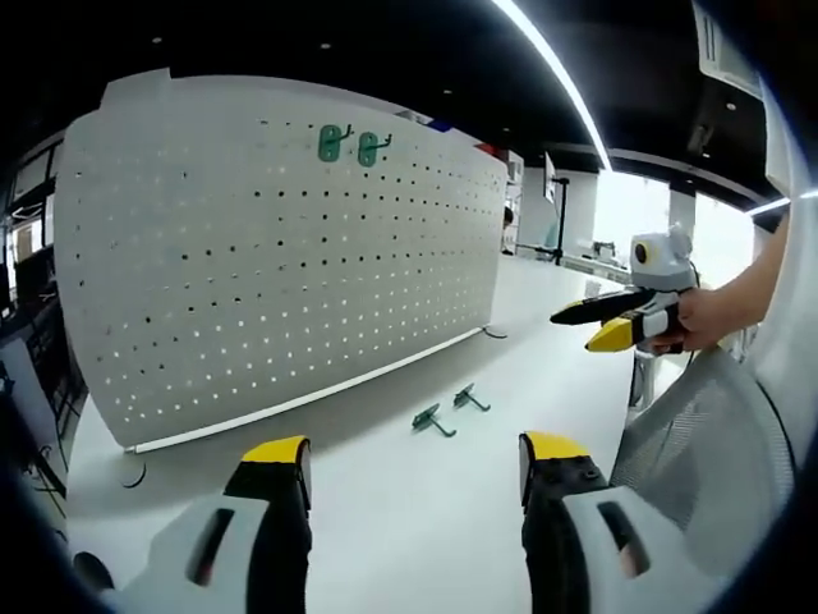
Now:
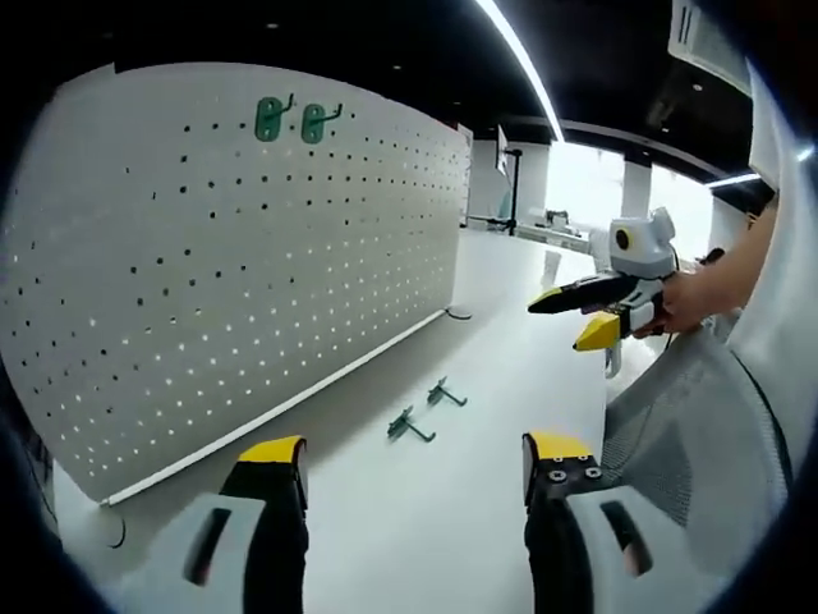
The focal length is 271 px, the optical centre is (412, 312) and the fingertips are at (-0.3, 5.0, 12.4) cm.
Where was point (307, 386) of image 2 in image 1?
[336, 382]
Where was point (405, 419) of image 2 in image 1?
[430, 415]
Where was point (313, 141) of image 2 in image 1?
[367, 164]
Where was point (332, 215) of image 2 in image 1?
[382, 230]
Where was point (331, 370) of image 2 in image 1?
[361, 370]
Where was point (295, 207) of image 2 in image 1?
[350, 221]
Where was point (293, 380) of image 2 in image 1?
[319, 375]
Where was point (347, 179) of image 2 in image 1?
[396, 200]
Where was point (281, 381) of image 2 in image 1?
[307, 375]
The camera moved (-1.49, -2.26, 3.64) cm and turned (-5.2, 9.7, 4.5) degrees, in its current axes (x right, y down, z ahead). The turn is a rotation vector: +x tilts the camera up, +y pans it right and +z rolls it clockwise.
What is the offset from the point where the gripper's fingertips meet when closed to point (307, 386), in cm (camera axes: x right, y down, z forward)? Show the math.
In image 1: (336, 382)
Lens distortion: too large to triangulate
Estimated depth ~ 31.5 cm
Right of the camera ~ -13.3 cm
Down from the camera ~ 9.3 cm
Offset = (right, down, depth) - fingertips = (-13.3, 9.3, 31.5) - (-0.3, 5.0, 12.4) = (-13.0, 4.3, 19.1) cm
Between the fingers? no
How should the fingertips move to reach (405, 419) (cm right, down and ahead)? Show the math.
In image 1: (430, 415)
Lens distortion: small
With the camera's turn undone = (430, 415) rotated by (5.2, -9.7, -4.5) degrees = (391, 388)
Disparity in y = 388 - 419 = -31 px
Pixels from centre = 388 - 312 = 76 px
Depth = (focal length * move down - pixels from centre * move ahead) / disparity = (271 * (-2.26) - 76 * 3.64) / (-31) = (-612.46 - 276.64) / (-31) = -889.1 / (-31) = 28.7 cm
Right of the camera ~ -0.7 cm
Down from the camera ~ 11.9 cm
Offset = (right, down, depth) - fingertips = (-0.7, 11.9, 28.7) - (-0.3, 5.0, 12.4) = (-0.4, 6.9, 16.3) cm
Between the fingers? no
